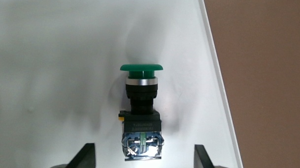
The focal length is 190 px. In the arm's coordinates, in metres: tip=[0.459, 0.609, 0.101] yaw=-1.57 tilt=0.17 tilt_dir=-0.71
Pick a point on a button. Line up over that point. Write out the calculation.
Button: at (142, 111)
Spot straight below the gripper: (144, 141)
Gap right in the image ≈ -0.002 m
Gap up in the image ≈ 0.030 m
Image right, in the arm's axes = (cos(yaw), sin(yaw)) = (cos(-1.57), sin(-1.57)) = (0.001, -1.000)
Image up, in the arm's axes = (-sin(yaw), cos(yaw)) = (1.000, 0.001)
Move = gap right × image right + gap up × image up = -0.002 × (0.001, -1.000) + 0.030 × (1.000, 0.001) = (0.030, 0.002) m
Goal = tip + move = (0.459, 0.609) + (0.030, 0.002) = (0.489, 0.611) m
Length of the move = √(0.030² + 0.002²) = 0.030 m
Lined up before the move (within 0.02 m)? 0.030 ≥ 0.02, so no
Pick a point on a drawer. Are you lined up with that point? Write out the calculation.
Drawer: at (65, 37)
Spot straight below the gripper: (144, 141)
Gap right in the image ≈ -0.083 m
Gap up in the image ≈ 0.109 m
Image right, in the arm's axes = (cos(yaw), sin(yaw)) = (cos(-1.57), sin(-1.57)) = (0.001, -1.000)
Image up, in the arm's axes = (-sin(yaw), cos(yaw)) = (1.000, 0.001)
Move = gap right × image right + gap up × image up = -0.083 × (0.001, -1.000) + 0.109 × (1.000, 0.001) = (0.109, 0.083) m
Goal = tip + move = (0.459, 0.609) + (0.109, 0.083) = (0.568, 0.692) m
Length of the move = √(0.109² + 0.083²) = 0.137 m
Lined up (within 0.02 m)? 0.137 ≥ 0.02, so no
